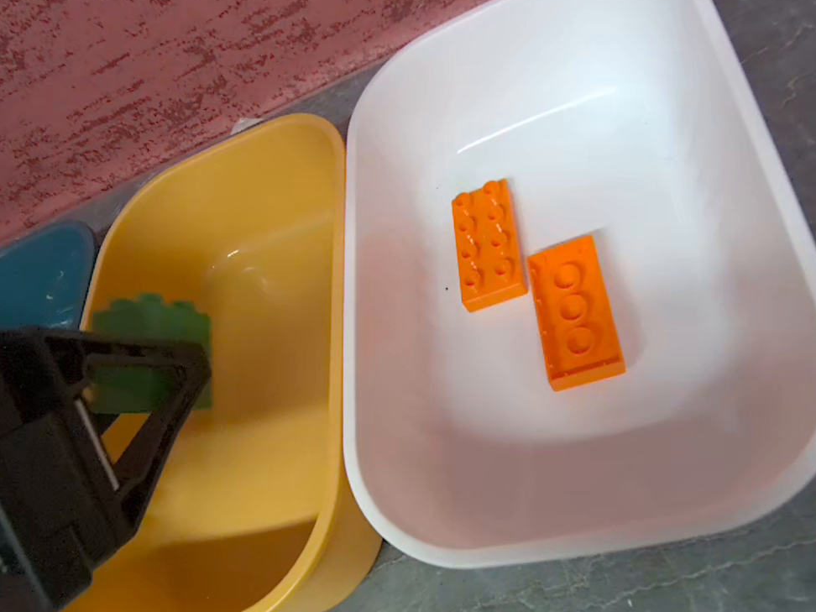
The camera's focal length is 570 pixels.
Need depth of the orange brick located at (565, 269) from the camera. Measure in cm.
25.8

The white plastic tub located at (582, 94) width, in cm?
16.3

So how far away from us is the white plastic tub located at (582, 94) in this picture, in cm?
30.0

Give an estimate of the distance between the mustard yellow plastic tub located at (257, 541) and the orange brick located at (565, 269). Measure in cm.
19.6

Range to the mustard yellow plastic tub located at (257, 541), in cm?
28.6

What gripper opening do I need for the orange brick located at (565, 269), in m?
0.032

